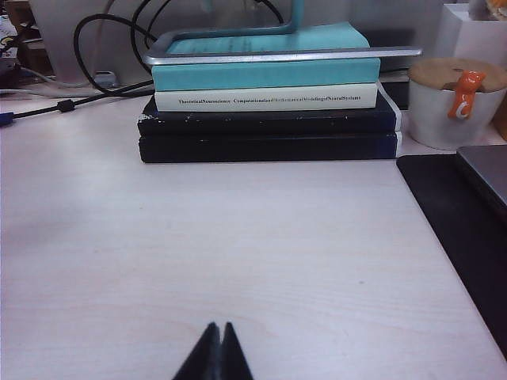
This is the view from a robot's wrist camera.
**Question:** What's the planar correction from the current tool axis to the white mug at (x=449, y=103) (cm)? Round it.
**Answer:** right by 20 cm and down by 4 cm

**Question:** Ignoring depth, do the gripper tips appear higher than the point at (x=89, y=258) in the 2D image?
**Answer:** no

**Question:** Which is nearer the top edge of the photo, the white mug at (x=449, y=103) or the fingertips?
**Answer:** the white mug at (x=449, y=103)

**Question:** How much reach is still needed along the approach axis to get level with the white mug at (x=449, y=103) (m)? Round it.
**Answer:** about 0.31 m

